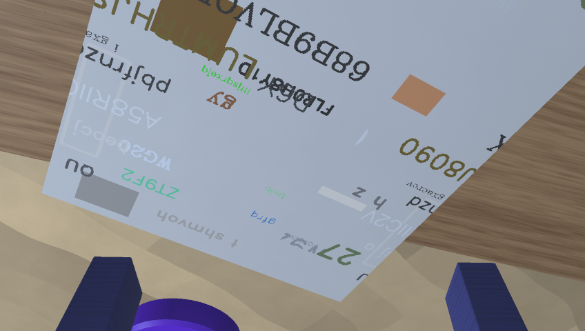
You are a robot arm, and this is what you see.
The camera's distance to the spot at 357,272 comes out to 325 mm.
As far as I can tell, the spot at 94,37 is 225 mm from the camera.
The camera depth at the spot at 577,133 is 249 mm.
